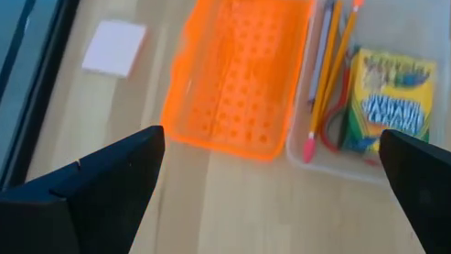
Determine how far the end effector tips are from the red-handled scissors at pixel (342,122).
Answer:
0.204 m.
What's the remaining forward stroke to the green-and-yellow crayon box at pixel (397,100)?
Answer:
0.151 m.
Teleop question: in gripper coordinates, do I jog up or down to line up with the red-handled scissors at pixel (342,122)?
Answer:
Down.
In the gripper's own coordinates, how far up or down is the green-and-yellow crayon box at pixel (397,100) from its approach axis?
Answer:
Down by 0.042 m.
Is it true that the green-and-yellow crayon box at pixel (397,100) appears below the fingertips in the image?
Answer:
No.
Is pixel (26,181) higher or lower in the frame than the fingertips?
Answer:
Lower.
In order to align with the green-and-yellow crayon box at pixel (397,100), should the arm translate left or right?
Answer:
Right.
